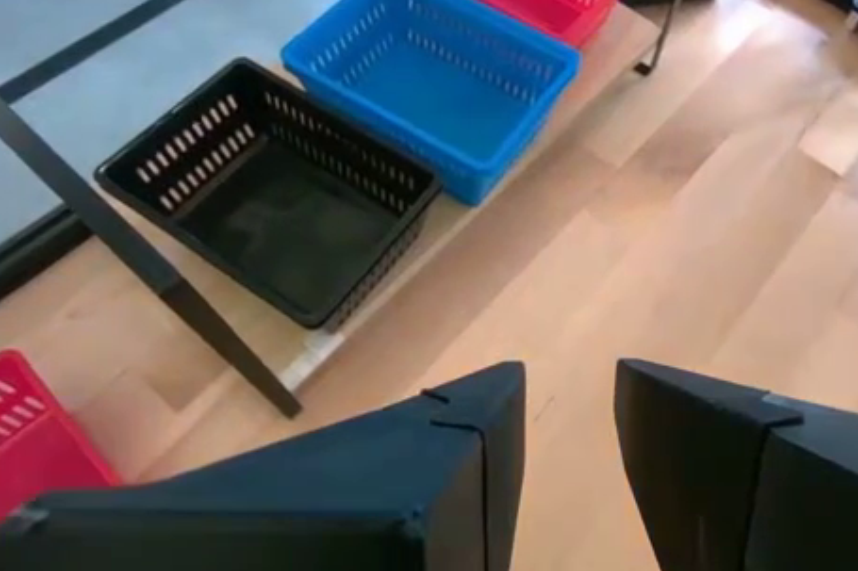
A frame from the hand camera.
The vertical direction in the picture that takes the black basket at (274,191) to the blue basket at (432,68) is up.
From the camera's view, relative to the blue basket at (432,68), the black basket at (274,191) is on the left.
